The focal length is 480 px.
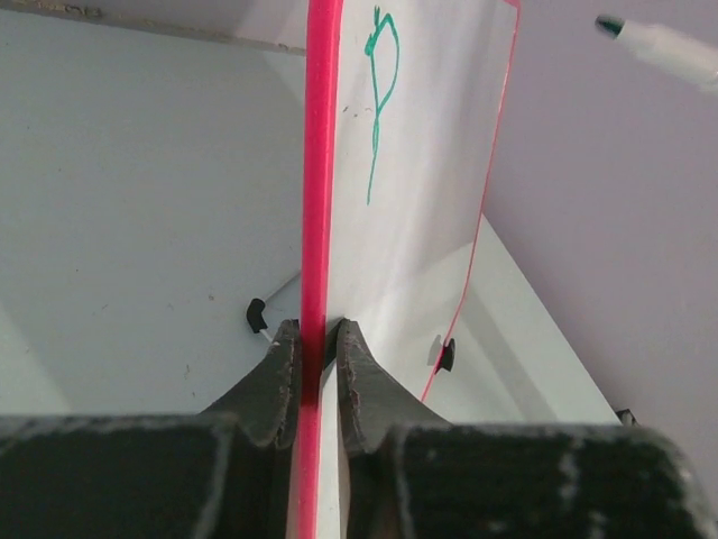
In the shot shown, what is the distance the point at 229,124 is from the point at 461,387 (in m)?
0.352

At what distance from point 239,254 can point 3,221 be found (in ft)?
0.516

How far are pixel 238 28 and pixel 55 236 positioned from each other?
15.01 inches

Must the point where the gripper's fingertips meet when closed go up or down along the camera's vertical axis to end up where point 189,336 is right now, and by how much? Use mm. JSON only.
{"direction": "down", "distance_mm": 24}

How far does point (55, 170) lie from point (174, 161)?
9.4 centimetres

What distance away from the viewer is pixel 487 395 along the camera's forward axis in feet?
1.766

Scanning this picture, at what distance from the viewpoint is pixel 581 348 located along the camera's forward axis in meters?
0.833

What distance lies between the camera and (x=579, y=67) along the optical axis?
2.379 feet

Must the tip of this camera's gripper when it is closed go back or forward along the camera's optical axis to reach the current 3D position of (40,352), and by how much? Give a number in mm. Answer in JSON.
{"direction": "forward", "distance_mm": 89}

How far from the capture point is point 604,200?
75.8 cm

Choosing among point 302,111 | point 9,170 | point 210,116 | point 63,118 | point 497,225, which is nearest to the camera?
point 9,170

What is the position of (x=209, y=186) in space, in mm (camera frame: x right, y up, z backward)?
(-122, 67, -384)

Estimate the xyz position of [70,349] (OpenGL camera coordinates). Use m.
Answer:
(-0.156, -0.043, -0.249)

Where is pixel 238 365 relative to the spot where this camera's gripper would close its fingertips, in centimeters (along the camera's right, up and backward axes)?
(-7.0, -4.5, -17.1)

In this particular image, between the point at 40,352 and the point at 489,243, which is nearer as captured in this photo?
the point at 40,352

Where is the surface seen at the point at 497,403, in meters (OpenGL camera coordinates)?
(0.153, -0.149, -0.546)

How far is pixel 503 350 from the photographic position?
0.619 meters

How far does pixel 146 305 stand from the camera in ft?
0.964

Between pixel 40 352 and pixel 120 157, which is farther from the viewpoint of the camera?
pixel 120 157

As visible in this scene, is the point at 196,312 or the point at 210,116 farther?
the point at 210,116

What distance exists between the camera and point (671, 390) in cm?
78.9

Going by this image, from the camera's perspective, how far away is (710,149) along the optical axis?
0.683 m

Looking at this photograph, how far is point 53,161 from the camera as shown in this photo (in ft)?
0.973

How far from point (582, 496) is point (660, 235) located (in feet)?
2.711

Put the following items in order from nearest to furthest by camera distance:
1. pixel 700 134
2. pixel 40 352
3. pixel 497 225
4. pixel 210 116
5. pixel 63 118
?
pixel 40 352 < pixel 63 118 < pixel 210 116 < pixel 700 134 < pixel 497 225

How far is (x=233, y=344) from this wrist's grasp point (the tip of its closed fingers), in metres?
0.196
